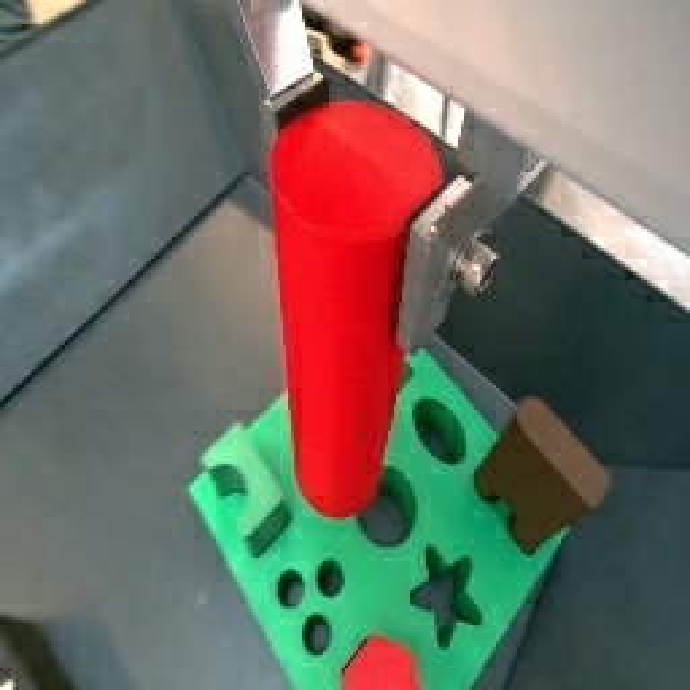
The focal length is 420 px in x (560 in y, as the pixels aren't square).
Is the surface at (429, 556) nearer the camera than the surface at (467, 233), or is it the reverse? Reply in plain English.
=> Of the surface at (429, 556) and the surface at (467, 233), the camera is closer to the surface at (467, 233).
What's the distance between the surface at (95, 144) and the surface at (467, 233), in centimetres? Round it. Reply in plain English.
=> The actual distance between the surface at (95, 144) and the surface at (467, 233) is close to 50 cm.
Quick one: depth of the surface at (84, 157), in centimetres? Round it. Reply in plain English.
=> The depth of the surface at (84, 157) is 47 cm.
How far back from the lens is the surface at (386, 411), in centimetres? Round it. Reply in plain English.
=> The depth of the surface at (386, 411) is 18 cm.
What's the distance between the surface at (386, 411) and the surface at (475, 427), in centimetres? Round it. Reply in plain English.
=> The direct distance between the surface at (386, 411) and the surface at (475, 427) works out to 24 cm.
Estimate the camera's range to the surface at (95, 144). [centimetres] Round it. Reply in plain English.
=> From the viewpoint of this photo, the surface at (95, 144) is 48 cm away.
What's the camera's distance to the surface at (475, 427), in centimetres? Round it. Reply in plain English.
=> The camera's distance to the surface at (475, 427) comes out to 38 cm.
